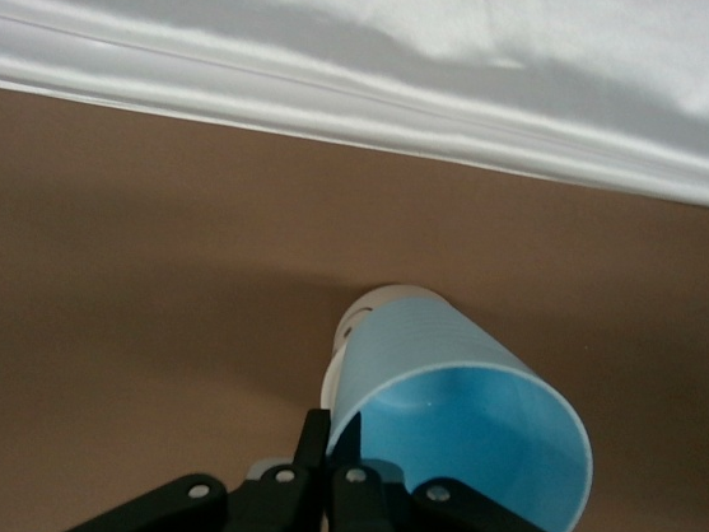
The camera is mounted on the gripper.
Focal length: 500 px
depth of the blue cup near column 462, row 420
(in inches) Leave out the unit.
7.8

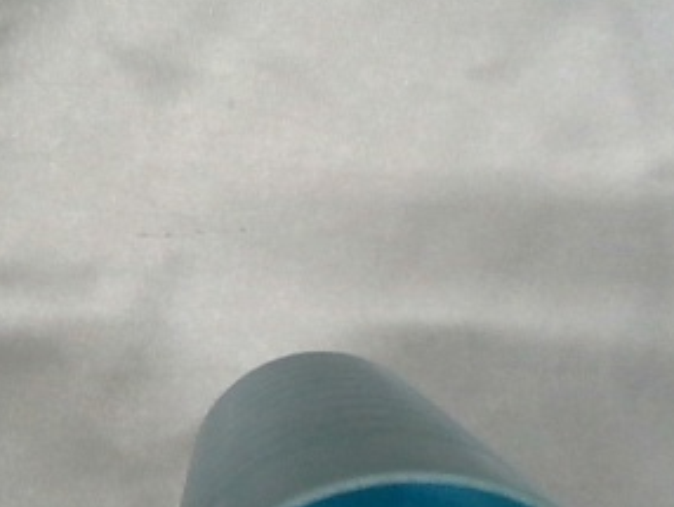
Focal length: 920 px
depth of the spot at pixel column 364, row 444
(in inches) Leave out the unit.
5.5

